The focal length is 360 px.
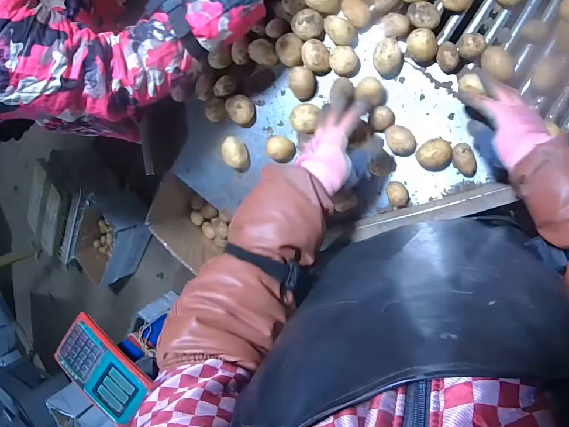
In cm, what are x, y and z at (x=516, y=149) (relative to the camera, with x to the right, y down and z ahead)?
(26.0, -6.8, 34.0)

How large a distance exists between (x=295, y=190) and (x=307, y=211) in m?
0.028

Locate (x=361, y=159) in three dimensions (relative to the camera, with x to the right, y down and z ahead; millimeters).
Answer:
(100, -70, 456)

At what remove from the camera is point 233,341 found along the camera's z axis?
0.339m

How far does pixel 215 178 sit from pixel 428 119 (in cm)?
41.3

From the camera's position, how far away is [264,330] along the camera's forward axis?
0.364 metres

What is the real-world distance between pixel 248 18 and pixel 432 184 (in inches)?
14.73

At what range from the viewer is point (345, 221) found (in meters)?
0.607

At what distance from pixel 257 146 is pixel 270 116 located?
0.193ft

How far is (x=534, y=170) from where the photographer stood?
31.7 centimetres

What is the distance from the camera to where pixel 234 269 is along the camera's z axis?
38.4 cm

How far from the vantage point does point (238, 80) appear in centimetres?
62.9

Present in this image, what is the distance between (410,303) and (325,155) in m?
0.268

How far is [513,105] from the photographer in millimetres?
366

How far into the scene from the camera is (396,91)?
20.69 inches

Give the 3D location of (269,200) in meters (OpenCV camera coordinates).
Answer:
(-0.018, -0.015, 0.423)

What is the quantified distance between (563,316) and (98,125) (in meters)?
0.755

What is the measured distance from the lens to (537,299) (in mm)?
201
